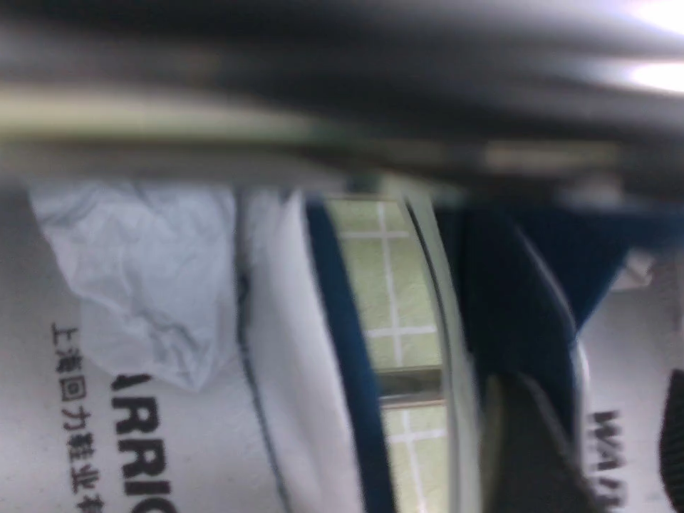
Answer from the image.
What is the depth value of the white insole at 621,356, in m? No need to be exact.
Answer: 0.28 m
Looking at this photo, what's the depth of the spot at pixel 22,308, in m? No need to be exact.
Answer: 0.21 m
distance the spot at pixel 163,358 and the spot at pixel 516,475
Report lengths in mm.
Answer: 155 mm
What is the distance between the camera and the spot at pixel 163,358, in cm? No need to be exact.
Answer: 22 cm
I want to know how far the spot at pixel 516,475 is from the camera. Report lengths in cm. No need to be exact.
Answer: 9 cm
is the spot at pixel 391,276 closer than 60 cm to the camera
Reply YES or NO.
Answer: YES
